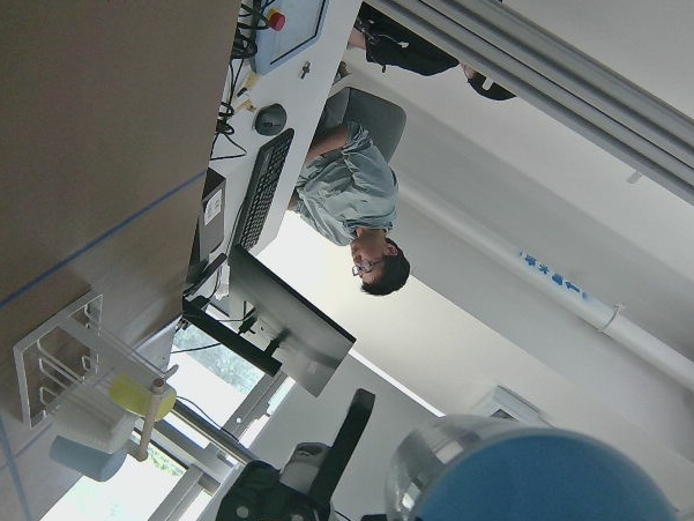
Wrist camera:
> Say the depth of point 636,164. Reply in plain English.
52.8 cm or so.
> Point 280,313 and point 514,361: how much farther off is the second one? Reply in plain English.
Roughly 128.5 cm.
> So how far away from us is point 284,194 in this picture? Reply in plain English.
167.7 cm.
> depth from camera for point 151,66
Reply in plain English.
Depth: 58.7 cm.
> Tell me which of point 143,188 and point 663,35 sits nearer to the lens. Reply in plain English.
point 143,188
